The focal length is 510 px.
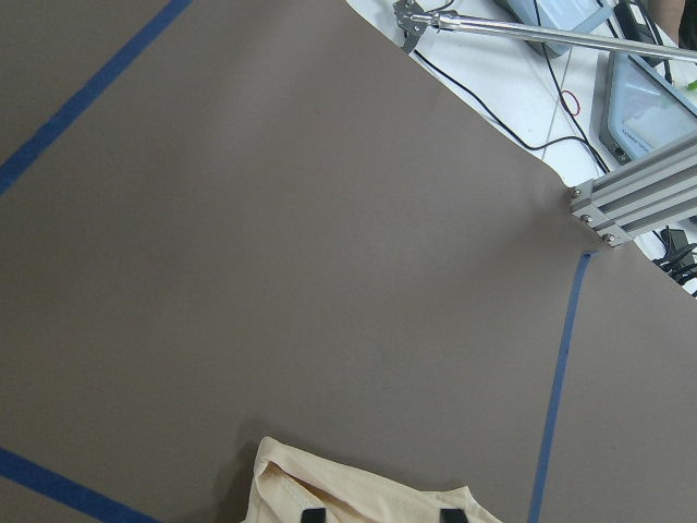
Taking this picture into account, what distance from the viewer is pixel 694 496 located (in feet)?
1.488

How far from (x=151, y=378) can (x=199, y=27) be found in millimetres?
239

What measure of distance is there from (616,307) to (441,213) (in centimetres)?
21.1

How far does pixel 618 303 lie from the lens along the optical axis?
1.586 feet

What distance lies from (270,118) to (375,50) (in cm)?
13.0

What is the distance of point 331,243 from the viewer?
35.0 cm

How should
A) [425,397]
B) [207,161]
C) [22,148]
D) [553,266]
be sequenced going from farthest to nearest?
1. [553,266]
2. [425,397]
3. [207,161]
4. [22,148]

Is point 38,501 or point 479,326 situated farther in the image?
point 479,326

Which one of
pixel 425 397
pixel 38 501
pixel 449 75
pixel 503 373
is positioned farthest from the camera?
pixel 449 75

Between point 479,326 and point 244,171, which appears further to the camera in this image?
point 479,326

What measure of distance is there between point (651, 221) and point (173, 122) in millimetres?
410

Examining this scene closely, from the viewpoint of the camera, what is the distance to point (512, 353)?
399mm

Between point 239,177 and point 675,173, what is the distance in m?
0.346

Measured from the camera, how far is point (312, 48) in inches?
15.54

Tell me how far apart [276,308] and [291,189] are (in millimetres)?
86

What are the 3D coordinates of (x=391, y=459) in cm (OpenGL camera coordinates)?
(2.7, -12.4, -32.3)

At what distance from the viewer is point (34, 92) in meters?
0.284

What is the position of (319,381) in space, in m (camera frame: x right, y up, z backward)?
(-0.018, -0.073, -0.315)

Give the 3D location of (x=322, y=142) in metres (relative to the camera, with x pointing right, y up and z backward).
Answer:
(-0.019, 0.090, -0.372)

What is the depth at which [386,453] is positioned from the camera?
1.056 ft

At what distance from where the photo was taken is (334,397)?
31.7 centimetres

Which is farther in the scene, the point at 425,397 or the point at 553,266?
the point at 553,266

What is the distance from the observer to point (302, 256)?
1.101 ft
